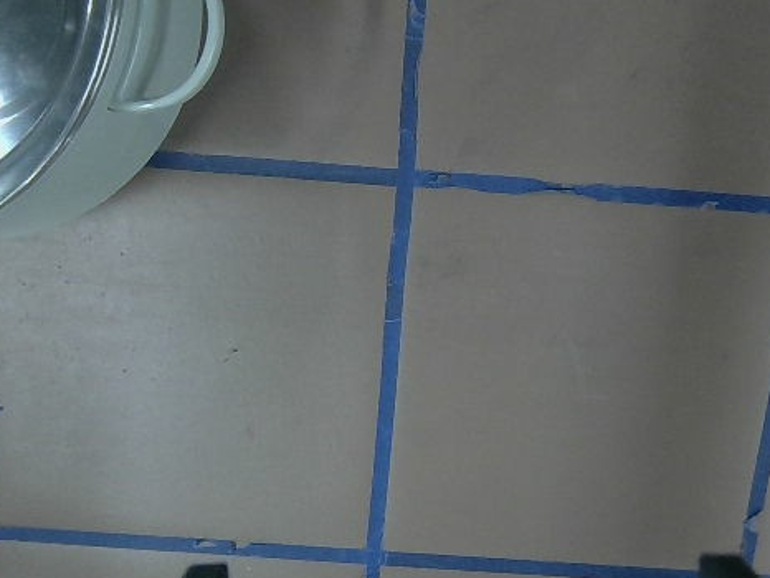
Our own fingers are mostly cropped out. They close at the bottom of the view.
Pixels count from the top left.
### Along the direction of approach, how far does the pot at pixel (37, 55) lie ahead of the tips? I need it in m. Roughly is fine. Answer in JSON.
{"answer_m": 0.24}

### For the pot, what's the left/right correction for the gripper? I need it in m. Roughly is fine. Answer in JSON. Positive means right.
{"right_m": -0.19}

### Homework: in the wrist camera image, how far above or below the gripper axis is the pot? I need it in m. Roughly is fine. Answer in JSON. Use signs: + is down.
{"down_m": -0.15}

